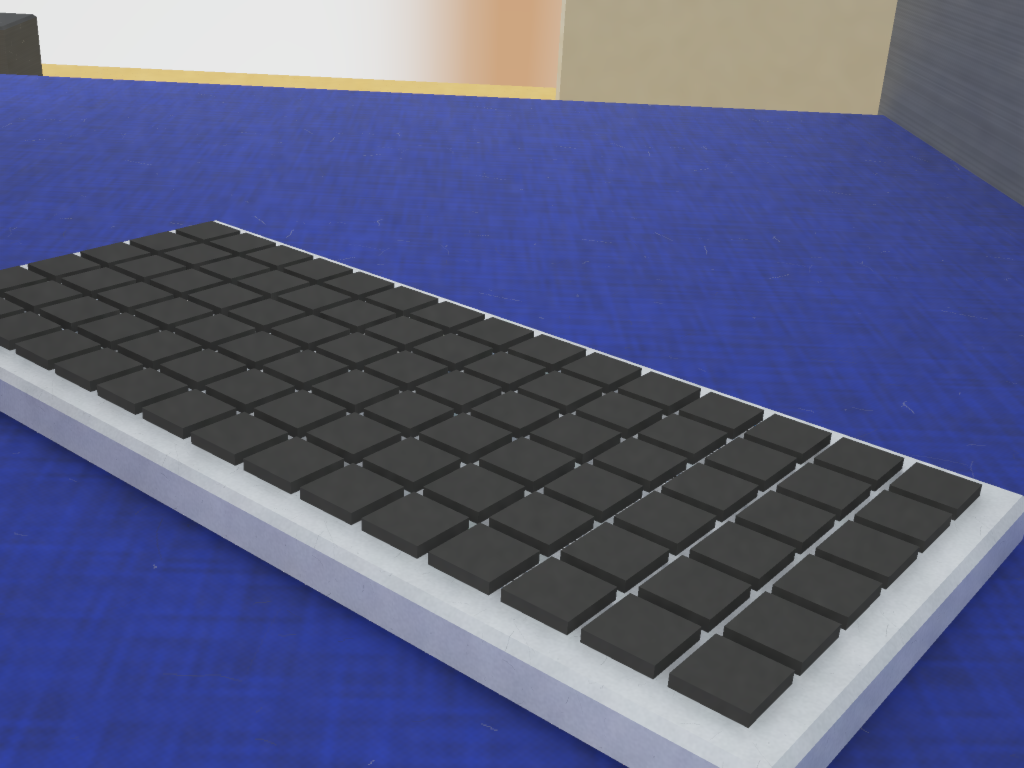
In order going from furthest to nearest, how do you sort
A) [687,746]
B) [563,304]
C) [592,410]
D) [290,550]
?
[563,304] > [592,410] > [290,550] > [687,746]

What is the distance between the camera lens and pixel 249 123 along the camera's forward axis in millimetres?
666

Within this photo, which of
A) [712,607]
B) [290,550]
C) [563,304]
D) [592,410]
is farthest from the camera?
[563,304]

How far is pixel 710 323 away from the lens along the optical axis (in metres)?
0.42

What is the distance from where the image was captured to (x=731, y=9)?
257.9cm

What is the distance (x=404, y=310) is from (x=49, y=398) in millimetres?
107

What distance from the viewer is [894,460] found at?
11.47 inches

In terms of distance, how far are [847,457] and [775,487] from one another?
2.3 cm

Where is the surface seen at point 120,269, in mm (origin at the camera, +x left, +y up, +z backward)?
(126, 37, -389)

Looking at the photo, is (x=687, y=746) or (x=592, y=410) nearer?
(x=687, y=746)

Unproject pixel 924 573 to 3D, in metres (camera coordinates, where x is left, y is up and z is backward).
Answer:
(-0.085, -0.039, -0.251)

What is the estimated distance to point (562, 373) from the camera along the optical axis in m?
0.33

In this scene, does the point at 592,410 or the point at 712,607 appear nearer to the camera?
the point at 712,607

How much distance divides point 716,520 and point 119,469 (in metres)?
0.14

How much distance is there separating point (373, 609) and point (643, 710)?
64 mm

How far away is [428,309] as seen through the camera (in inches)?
14.51

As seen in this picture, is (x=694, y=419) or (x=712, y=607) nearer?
(x=712, y=607)

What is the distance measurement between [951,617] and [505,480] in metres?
0.10

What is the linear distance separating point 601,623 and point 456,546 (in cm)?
3.7

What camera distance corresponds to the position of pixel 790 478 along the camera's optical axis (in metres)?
0.28

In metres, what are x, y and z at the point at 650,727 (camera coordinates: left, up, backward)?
(-0.023, -0.058, -0.205)

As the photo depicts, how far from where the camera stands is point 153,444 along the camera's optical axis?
285 millimetres

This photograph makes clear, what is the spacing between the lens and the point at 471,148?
2.099 feet
